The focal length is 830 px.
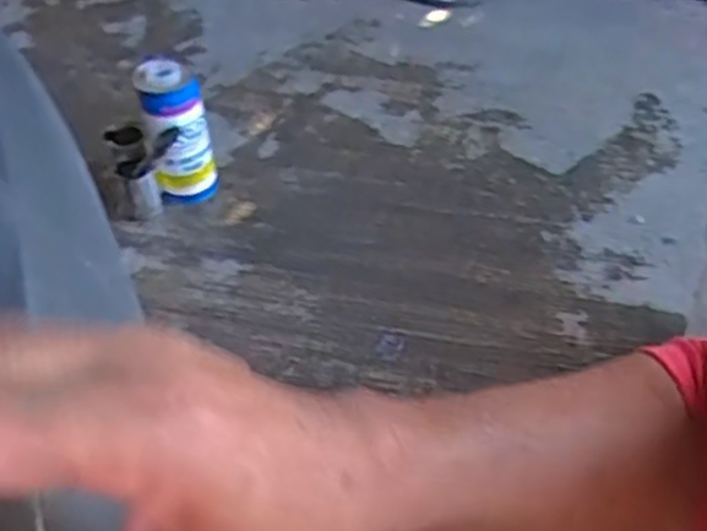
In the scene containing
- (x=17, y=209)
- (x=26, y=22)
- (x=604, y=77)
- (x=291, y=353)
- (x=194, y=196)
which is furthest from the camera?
(x=26, y=22)

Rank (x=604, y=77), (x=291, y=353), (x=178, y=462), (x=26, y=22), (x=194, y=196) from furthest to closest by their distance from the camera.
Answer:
1. (x=26, y=22)
2. (x=604, y=77)
3. (x=194, y=196)
4. (x=291, y=353)
5. (x=178, y=462)

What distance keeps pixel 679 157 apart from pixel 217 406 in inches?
49.10

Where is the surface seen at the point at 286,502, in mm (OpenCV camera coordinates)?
(-18, 62, 219)

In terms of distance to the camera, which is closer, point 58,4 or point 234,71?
point 234,71

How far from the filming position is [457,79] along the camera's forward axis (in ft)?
4.780

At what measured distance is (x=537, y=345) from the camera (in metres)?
1.061

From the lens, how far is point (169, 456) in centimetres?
19.5

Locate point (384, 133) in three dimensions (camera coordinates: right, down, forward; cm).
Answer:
(5.1, -21.7, 137.1)

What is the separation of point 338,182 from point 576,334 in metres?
0.446

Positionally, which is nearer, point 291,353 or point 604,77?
point 291,353

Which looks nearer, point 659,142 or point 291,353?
point 291,353

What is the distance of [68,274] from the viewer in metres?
0.382

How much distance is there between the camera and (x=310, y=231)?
1228mm

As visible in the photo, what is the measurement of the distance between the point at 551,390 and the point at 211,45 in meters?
1.328

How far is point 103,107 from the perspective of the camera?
143.9cm

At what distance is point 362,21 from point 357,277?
0.646 metres

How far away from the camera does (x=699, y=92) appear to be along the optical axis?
1.441 meters

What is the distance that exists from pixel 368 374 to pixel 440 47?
740mm

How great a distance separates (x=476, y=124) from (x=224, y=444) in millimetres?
1227

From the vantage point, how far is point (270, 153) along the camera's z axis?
52.77 inches

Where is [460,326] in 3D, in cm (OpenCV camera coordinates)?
(14.1, 8.1, 108.8)

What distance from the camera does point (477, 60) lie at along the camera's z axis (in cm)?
148.6
